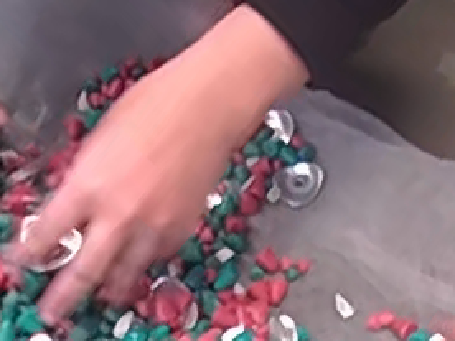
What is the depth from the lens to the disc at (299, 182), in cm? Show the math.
Edge pixels: (274, 181), (324, 181)
Real span across the line of sight ≈ 3.6 cm
Apparent span = 324 − 274 = 50 px
Focal length ≈ 950 px
Distance = focal length × real span ÷ apparent span = 950 × 3.6 ÷ 50 = 68.4 cm
